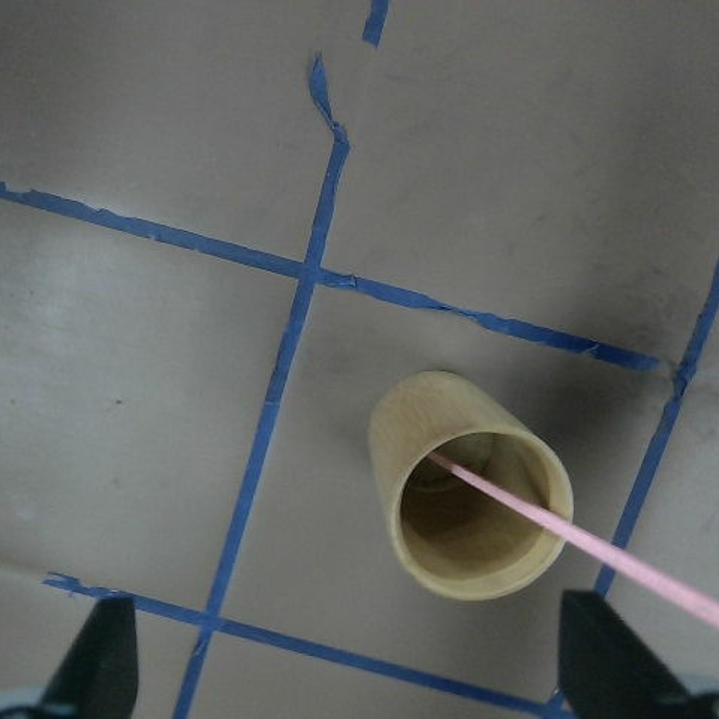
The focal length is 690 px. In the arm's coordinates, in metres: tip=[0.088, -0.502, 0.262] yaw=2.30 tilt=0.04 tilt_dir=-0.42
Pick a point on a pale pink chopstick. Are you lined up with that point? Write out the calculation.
Pale pink chopstick: pixel (700, 605)
Where the gripper would land: (329, 405)
Gap right in the image ≈ 0.130 m
Gap up in the image ≈ -0.041 m
Image right, in the arm's axes = (cos(yaw), sin(yaw)) = (cos(2.30), sin(2.30)) = (-0.666, 0.746)
Image up, in the arm's axes = (-sin(yaw), cos(yaw)) = (-0.746, -0.666)
Move = gap right × image right + gap up × image up = 0.130 × (-0.666, 0.746) + (-0.041) × (-0.746, -0.666) = (-0.056, 0.124) m
New position = tip + move = (0.088, -0.502) + (-0.056, 0.124) = (0.032, -0.378) m
Distance to move = √((-0.056)² + 0.124²) = 0.136 m
Lined up (within 0.02 m)? 0.136 ≥ 0.02, so no
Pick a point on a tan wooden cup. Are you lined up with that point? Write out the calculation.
Tan wooden cup: pixel (466, 547)
Where the gripper would land: (329, 405)
Gap right in the image ≈ 0.069 m
Gap up in the image ≈ -0.060 m
Image right, in the arm's axes = (cos(yaw), sin(yaw)) = (cos(2.30), sin(2.30)) = (-0.666, 0.746)
Image up, in the arm's axes = (-sin(yaw), cos(yaw)) = (-0.746, -0.666)
Move = gap right × image right + gap up × image up = 0.069 × (-0.666, 0.746) + (-0.060) × (-0.746, -0.666) = (-0.001, 0.091) m
New position = tip + move = (0.088, -0.502) + (-0.001, 0.091) = (0.087, -0.411) m
Distance to move = √((-0.001)² + 0.091²) = 0.091 m
Lined up (within 0.02 m)? 0.091 ≥ 0.02, so no
